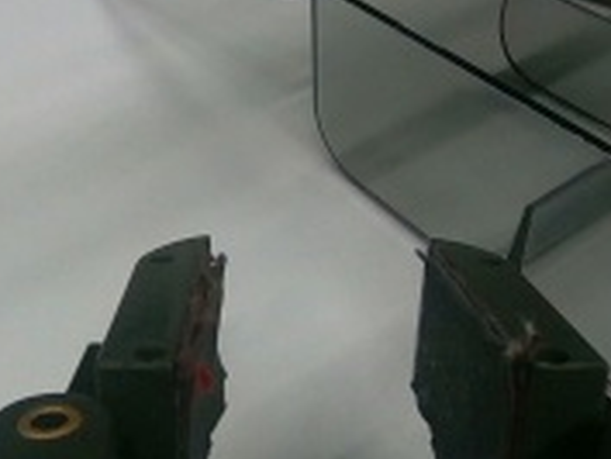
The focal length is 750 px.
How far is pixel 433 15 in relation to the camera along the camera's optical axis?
0.602 ft

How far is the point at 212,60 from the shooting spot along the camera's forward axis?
0.215 m

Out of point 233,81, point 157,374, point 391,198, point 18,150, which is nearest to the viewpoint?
point 157,374

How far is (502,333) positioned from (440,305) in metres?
0.015

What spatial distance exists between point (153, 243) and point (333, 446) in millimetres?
63

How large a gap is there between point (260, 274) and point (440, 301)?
78 millimetres

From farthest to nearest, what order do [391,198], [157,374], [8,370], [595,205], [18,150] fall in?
[18,150]
[391,198]
[8,370]
[595,205]
[157,374]

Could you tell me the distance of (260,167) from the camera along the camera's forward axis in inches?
7.21

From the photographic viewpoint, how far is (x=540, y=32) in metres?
0.194

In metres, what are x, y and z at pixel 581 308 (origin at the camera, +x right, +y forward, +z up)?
(0.048, 0.134, -0.014)

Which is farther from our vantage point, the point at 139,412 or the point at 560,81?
the point at 560,81

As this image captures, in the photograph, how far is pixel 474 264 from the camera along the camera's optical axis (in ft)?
0.281

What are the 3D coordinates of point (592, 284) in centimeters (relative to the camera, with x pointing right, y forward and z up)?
(4.8, 13.0, -1.0)

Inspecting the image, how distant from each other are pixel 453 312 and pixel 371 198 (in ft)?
0.314

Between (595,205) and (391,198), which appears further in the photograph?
(391,198)

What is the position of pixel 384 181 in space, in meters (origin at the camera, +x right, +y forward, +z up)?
(0.017, 0.166, 0.010)

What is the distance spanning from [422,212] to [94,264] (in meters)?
0.071

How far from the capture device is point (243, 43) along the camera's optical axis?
0.222m

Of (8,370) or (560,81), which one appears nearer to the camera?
(8,370)

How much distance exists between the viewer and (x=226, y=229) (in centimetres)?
16.8

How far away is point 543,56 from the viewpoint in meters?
0.199

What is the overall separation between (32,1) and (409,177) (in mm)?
151

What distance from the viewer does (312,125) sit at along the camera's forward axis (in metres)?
0.194
